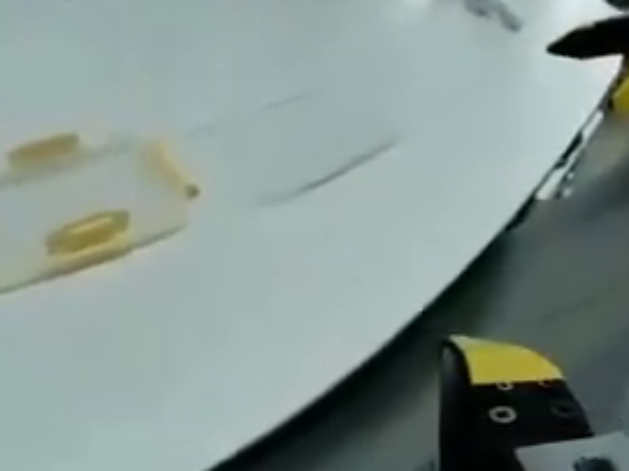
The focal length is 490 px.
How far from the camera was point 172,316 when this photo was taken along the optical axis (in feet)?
1.018

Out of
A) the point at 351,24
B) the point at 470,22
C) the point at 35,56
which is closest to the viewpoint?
the point at 35,56

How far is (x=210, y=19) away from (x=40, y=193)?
384 millimetres

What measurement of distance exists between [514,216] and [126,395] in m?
0.402

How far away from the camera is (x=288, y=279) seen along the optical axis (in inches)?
14.05

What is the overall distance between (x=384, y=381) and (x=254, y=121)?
10.96 inches

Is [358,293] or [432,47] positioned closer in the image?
[358,293]

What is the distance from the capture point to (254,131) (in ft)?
1.516

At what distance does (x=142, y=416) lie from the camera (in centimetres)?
26.0

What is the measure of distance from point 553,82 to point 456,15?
24.6 centimetres

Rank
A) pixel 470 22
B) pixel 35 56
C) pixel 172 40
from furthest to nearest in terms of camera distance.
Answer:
pixel 470 22, pixel 172 40, pixel 35 56

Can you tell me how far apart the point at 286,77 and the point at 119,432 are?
16.75 inches

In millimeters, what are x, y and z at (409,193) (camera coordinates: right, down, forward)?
(90, -36, 459)

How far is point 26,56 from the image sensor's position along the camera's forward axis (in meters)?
0.453

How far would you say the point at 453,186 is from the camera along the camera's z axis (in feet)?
1.593

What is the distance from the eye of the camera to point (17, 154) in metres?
0.321

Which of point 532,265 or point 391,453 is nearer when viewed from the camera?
point 391,453

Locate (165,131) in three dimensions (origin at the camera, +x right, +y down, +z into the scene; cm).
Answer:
(-13.6, -9.5, 42.9)

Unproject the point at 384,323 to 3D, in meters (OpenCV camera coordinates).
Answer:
(0.052, 0.064, 0.353)

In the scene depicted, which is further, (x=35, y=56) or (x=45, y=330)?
(x=35, y=56)

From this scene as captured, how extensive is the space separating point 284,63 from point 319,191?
0.725ft

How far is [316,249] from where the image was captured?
1.261ft

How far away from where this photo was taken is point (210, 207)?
1.252 feet
